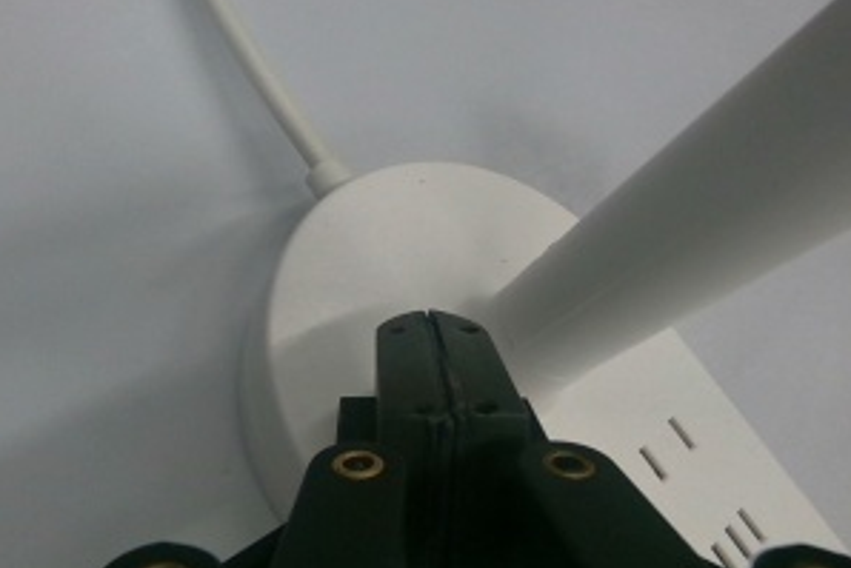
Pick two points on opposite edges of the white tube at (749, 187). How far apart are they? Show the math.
Actual size ≈ 2.1 cm
Edge pixels: (706, 112), (789, 258)
Size in pixels = sqrt((789 - 706)^2 + (258 - 112)^2) = 168 px
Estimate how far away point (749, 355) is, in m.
0.207
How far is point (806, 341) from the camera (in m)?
0.222
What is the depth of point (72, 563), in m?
0.112
